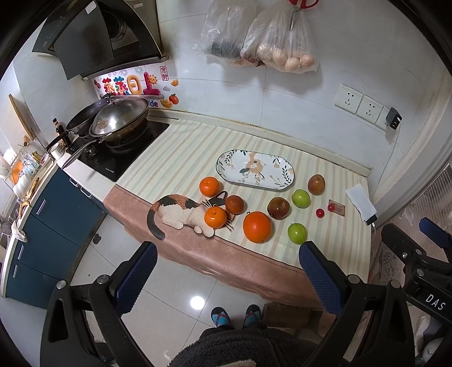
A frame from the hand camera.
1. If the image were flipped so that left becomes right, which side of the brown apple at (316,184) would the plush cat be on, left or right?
right
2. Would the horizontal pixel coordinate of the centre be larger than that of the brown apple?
no
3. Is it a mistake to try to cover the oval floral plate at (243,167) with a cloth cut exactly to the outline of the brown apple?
yes
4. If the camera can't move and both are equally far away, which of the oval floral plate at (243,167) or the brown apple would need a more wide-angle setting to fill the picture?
the oval floral plate
